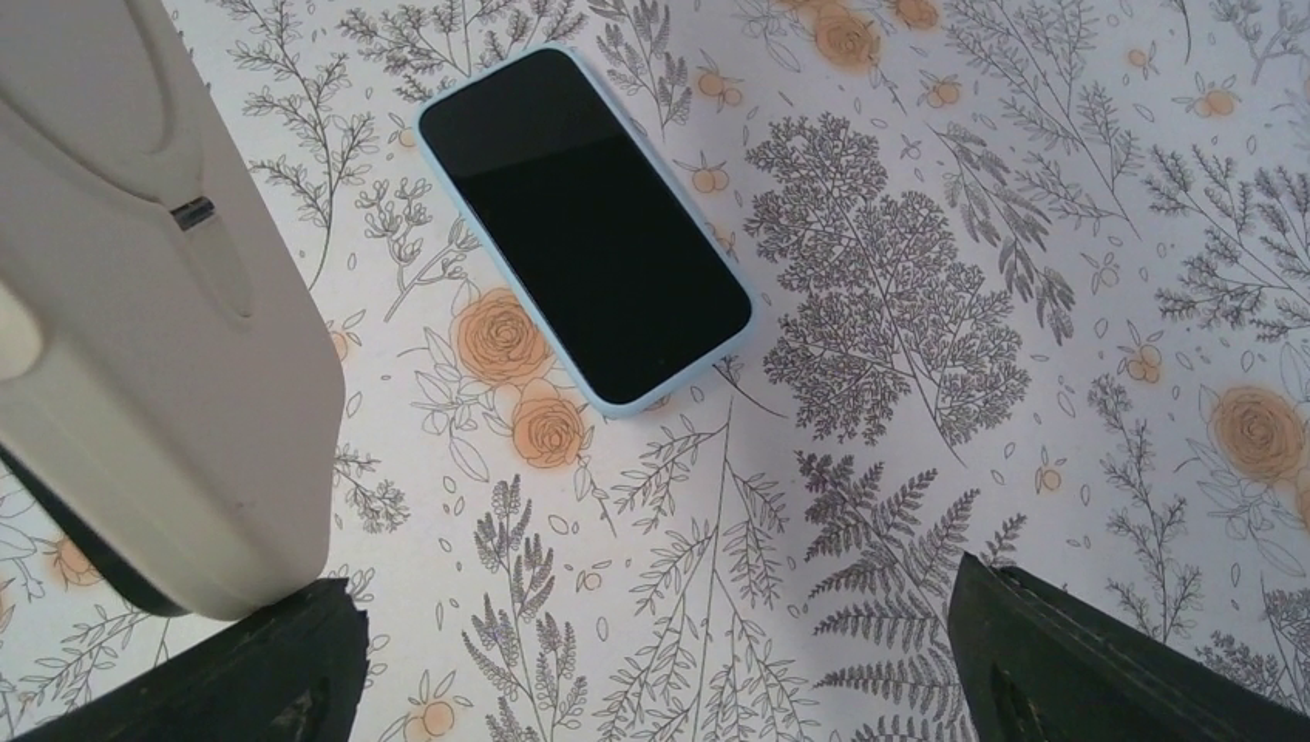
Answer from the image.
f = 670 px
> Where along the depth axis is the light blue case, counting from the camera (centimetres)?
24.6cm
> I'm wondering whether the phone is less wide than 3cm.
no
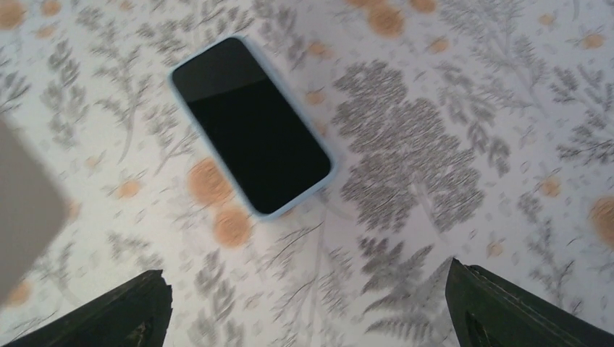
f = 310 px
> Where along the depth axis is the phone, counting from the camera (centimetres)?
23.6cm
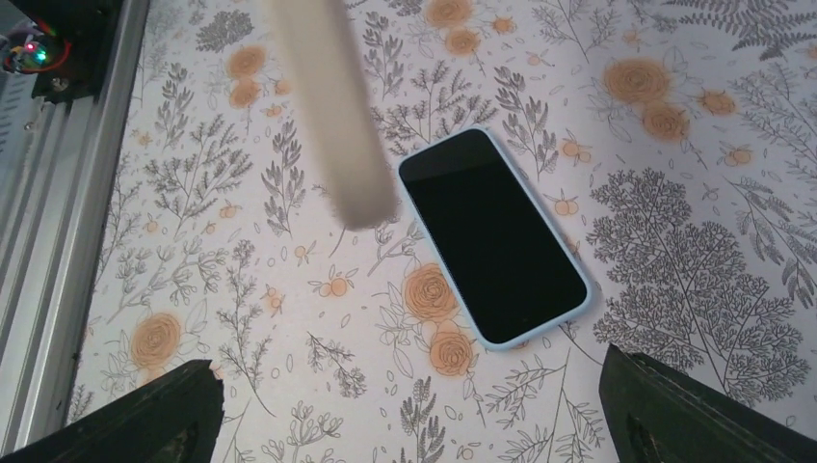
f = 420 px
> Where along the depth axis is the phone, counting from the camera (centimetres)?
25.7cm
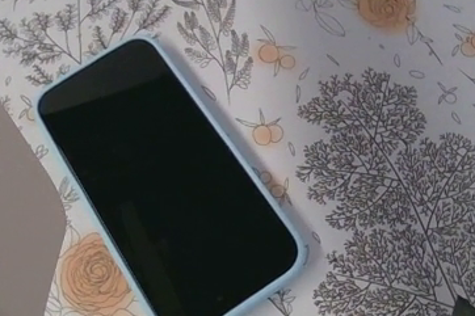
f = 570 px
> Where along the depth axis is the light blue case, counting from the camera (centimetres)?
24.3cm
